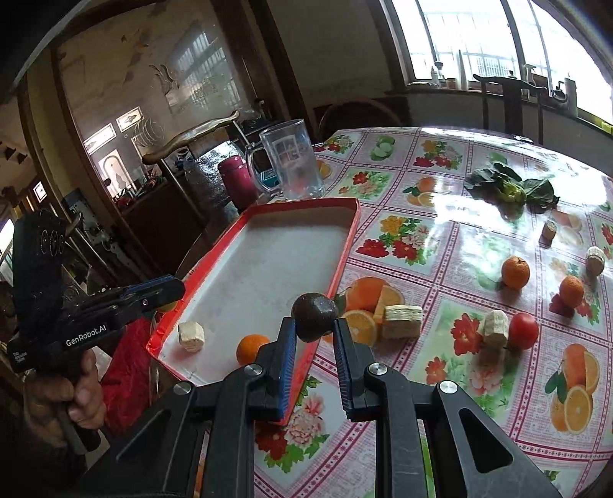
What's the depth to the dark fruit at pixel (314, 315), in millimetres? No need to be exact. Its depth is about 121 mm.
What's the depth to the tablecloth at pixel (452, 245), in millimetres? No need to be exact. Its depth is about 251 mm.
What's the depth to the pale chunk at pixel (191, 336), in millimetres? No need to be exact. Its depth is about 229 mm.
What's the depth to the point at (471, 286), in millimetres? No need to be exact. Its depth is about 204 mm.
What's the depth to the point at (384, 223), in millimetres? No need to be exact. Its depth is about 320 mm.
